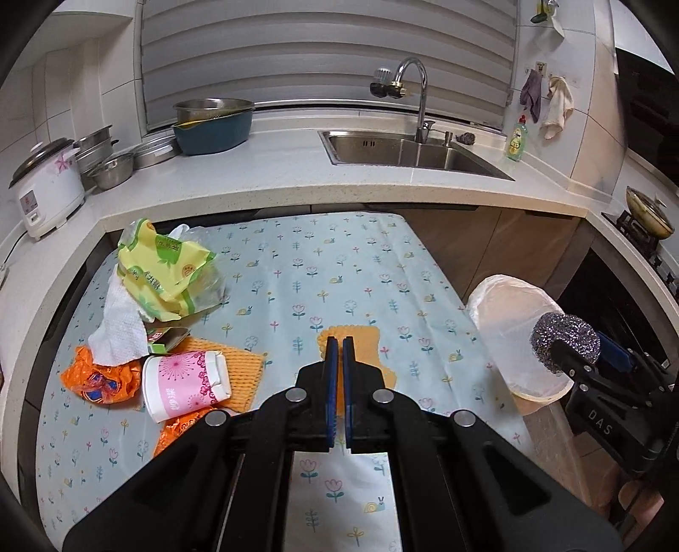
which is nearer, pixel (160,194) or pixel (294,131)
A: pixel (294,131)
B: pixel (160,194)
B: pixel (160,194)

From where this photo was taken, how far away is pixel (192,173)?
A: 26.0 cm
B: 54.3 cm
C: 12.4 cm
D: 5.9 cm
B: 54.3 cm

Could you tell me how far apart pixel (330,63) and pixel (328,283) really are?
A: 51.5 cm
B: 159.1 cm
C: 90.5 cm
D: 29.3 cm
C: 90.5 cm

